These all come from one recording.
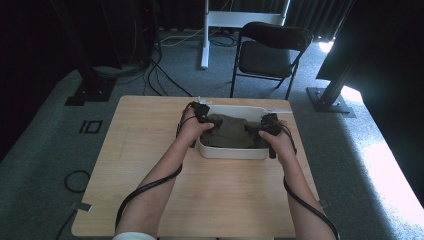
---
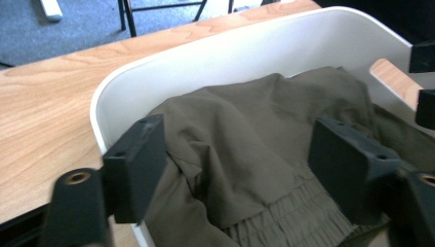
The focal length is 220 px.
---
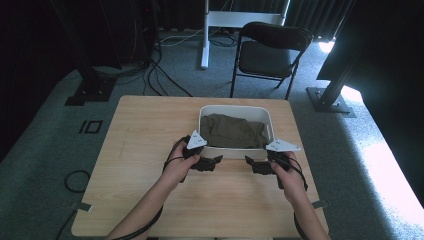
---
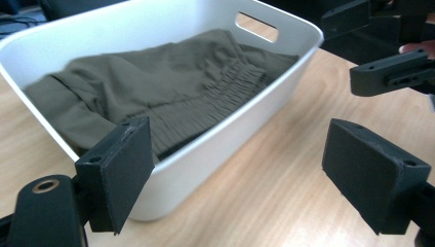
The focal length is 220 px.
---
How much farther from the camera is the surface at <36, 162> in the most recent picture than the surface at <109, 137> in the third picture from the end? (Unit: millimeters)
85 millimetres
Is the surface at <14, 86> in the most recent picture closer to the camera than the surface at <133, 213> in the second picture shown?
no
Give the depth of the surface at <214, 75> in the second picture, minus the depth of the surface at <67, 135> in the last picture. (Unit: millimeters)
39 millimetres
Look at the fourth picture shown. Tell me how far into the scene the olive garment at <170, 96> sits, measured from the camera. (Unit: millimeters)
226 millimetres
